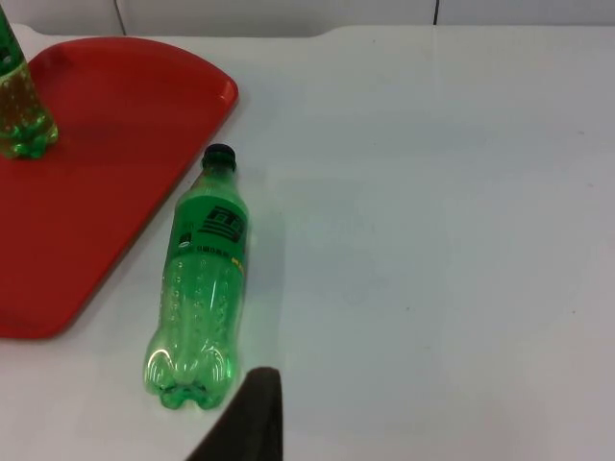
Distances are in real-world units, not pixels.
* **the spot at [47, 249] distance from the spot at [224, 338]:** 205 millimetres
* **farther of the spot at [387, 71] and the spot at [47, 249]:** The spot at [387, 71]
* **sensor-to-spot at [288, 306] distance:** 469 millimetres
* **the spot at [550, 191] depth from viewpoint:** 537 millimetres
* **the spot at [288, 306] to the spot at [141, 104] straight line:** 317 millimetres
